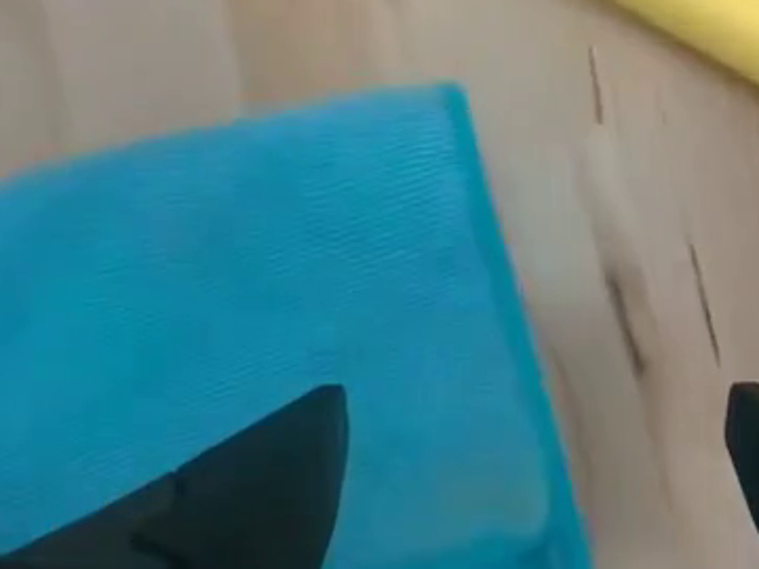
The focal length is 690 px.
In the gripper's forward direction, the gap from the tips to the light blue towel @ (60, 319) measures 2.6cm.
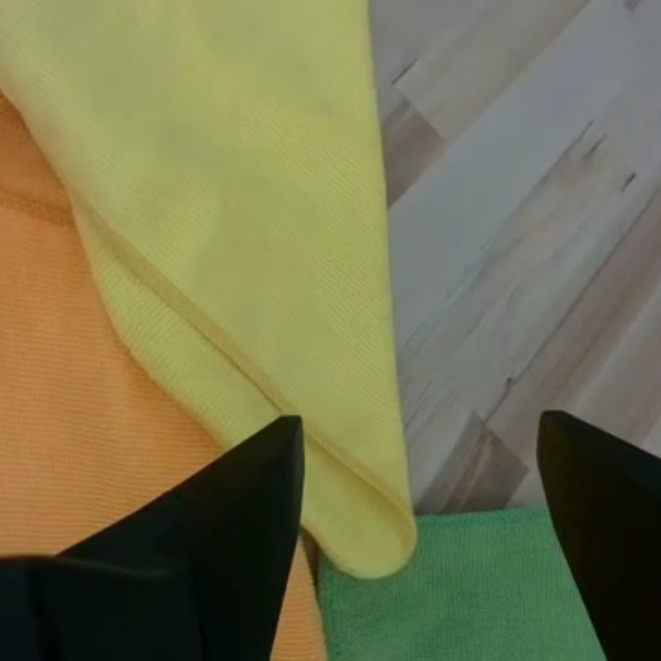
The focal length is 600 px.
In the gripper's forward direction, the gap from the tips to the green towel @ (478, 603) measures 10.4cm.
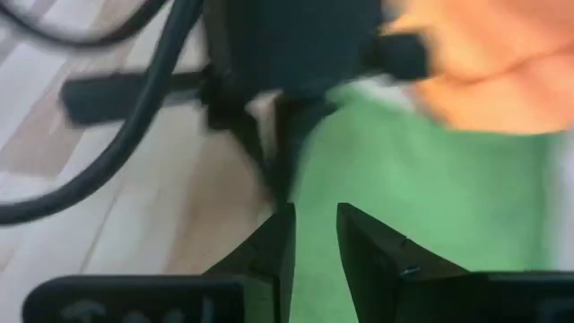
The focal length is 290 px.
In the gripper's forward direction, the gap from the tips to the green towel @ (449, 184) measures 11.1cm.
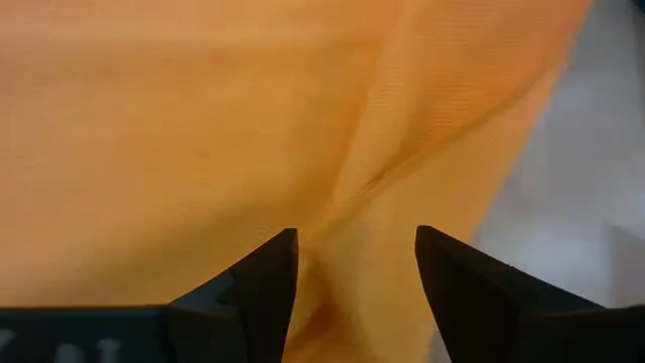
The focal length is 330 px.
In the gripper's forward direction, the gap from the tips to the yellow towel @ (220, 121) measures 3.9cm.
